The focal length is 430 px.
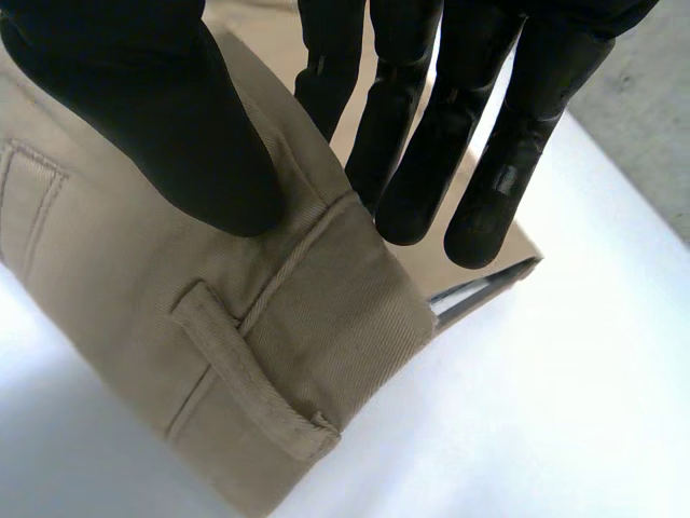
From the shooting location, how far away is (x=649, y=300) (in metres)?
0.465

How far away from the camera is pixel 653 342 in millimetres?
428

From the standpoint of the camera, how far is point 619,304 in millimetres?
430

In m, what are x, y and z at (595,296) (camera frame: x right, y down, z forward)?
(0.250, 0.040, 0.415)

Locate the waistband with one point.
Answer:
[313, 249]

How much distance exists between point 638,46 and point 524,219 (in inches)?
12.75

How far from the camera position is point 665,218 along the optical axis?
582 millimetres

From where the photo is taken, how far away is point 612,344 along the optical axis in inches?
15.27

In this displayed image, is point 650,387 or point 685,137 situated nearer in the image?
point 650,387

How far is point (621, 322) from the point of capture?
0.416 meters

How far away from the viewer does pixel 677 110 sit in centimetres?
53.4

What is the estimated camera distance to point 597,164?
0.575 metres

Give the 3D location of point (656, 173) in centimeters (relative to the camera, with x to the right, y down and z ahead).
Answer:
(42.8, -11.2, 57.1)

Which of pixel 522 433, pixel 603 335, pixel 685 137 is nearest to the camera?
pixel 522 433

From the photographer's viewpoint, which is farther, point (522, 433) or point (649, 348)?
point (649, 348)

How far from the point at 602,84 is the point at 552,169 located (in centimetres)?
17.9

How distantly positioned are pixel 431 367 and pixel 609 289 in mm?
286

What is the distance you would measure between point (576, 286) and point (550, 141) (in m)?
0.229
